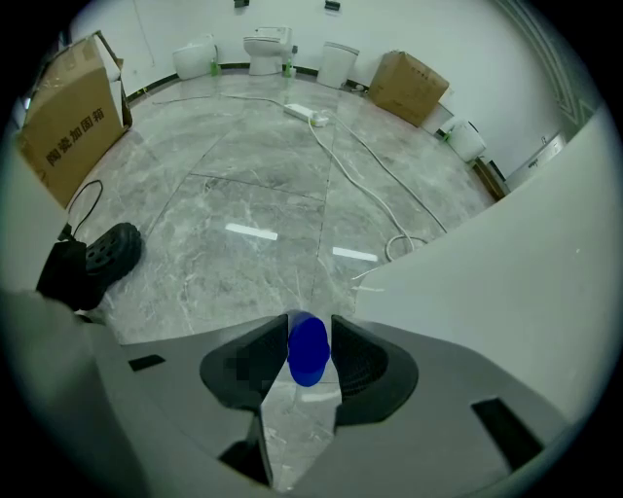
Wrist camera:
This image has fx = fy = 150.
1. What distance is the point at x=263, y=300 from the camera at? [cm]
25.8 centimetres
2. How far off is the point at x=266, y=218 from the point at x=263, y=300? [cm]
17.7 centimetres
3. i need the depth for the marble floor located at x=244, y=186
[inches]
13.7 inches
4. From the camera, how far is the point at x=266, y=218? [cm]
32.4 centimetres
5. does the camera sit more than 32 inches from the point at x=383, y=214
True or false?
False
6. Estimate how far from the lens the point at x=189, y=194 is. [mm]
308 millimetres
